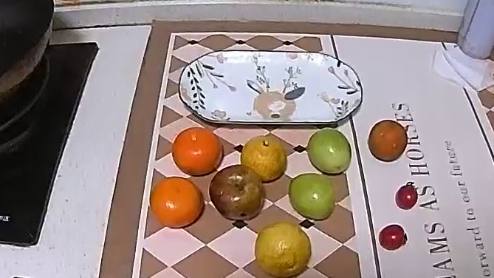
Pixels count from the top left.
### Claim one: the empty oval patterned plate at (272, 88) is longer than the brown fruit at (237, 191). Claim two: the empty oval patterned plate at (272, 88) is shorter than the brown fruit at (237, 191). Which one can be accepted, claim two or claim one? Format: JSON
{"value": "claim one"}

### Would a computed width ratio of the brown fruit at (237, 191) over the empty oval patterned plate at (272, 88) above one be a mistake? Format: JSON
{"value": "yes"}

